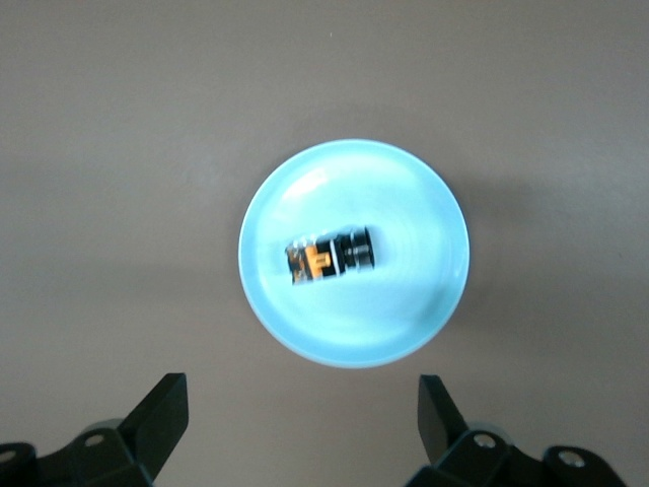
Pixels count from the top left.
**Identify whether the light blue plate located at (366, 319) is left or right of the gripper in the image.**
Right

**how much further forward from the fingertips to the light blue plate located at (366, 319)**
~0.17 m

